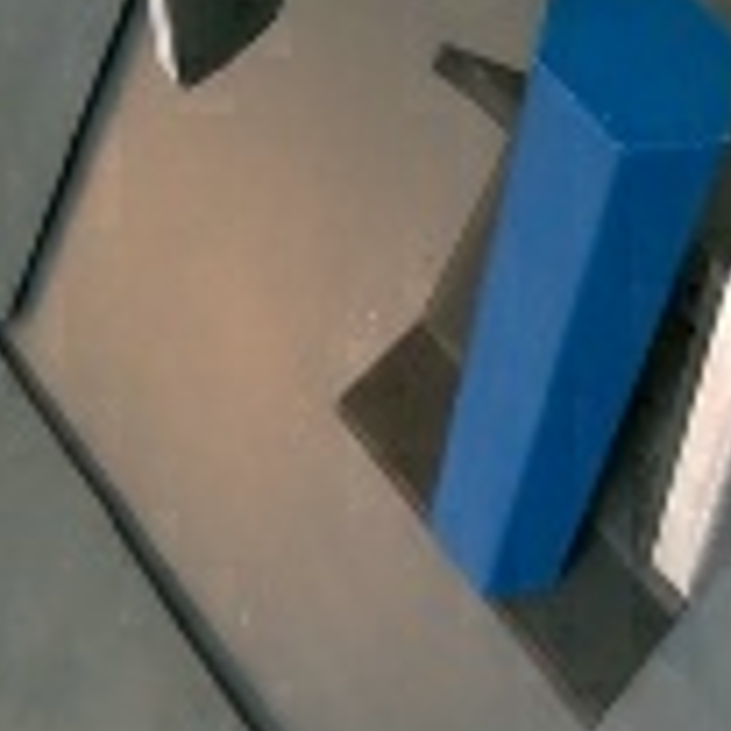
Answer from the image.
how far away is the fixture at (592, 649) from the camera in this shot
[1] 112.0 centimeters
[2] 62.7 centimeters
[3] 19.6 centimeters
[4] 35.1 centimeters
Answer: 4
